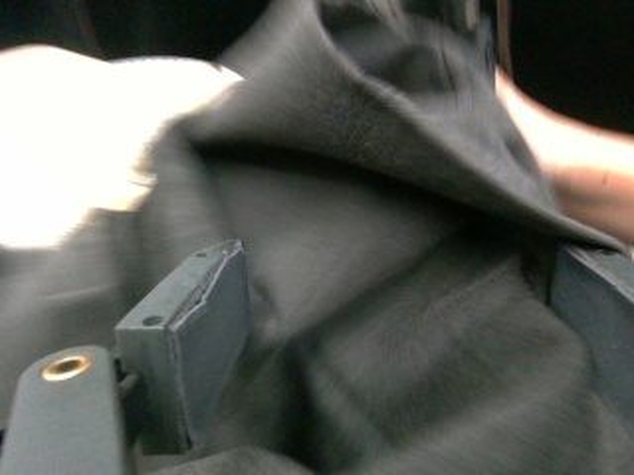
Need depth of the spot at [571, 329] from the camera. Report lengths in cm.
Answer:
8.6
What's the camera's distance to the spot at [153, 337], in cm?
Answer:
6.8
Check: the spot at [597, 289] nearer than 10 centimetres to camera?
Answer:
Yes.
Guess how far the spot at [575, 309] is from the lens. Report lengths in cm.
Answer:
8.4
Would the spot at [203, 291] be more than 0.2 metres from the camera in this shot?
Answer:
No.
